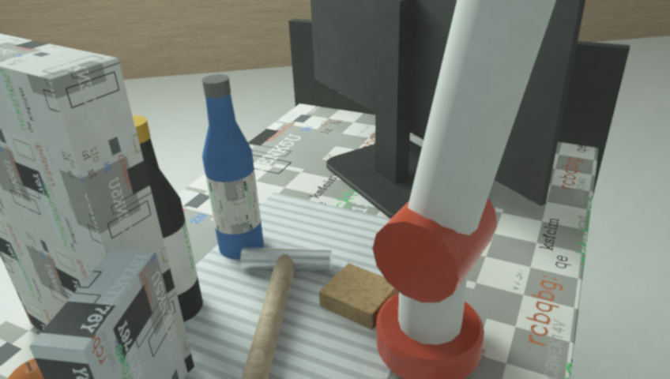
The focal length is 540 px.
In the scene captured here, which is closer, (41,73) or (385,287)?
(41,73)

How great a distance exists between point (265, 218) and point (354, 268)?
193mm

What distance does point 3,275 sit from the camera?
5.620ft

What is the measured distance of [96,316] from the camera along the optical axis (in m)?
0.34

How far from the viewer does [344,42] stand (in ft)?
2.89

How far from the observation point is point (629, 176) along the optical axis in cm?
210.1

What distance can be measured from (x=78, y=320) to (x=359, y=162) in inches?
23.40

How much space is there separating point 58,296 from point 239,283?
0.20 m

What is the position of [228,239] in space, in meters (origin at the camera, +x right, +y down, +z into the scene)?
(-0.134, 0.063, 0.675)

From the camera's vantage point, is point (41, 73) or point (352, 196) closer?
point (41, 73)

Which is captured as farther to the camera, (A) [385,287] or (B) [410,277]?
(A) [385,287]

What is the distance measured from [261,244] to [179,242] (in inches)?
6.51

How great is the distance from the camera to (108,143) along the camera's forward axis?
1.276 feet

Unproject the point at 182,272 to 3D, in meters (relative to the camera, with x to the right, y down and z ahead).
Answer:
(-0.162, 0.088, 0.568)

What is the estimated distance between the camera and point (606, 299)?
1.52 meters

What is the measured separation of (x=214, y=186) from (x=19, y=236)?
0.21m

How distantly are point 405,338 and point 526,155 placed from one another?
251 mm

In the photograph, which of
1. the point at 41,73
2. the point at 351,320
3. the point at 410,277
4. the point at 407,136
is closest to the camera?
the point at 41,73

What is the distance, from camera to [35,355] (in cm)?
32.9

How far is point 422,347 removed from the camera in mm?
506

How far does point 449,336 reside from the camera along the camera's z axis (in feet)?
1.67

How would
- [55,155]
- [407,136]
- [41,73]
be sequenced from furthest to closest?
[407,136]
[55,155]
[41,73]

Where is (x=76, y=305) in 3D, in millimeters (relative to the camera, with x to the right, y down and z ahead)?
(-171, 77, 354)
